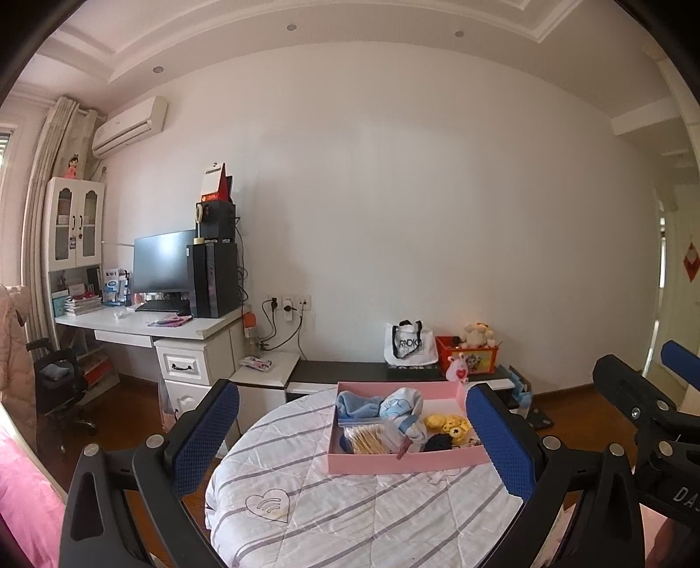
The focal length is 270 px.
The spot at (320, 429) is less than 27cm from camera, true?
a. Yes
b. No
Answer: b
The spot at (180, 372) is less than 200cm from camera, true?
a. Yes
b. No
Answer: a
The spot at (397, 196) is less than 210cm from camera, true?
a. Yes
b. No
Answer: a
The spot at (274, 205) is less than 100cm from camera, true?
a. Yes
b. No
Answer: b
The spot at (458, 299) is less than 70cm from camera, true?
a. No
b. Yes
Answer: a
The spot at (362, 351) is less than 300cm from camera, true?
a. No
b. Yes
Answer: b
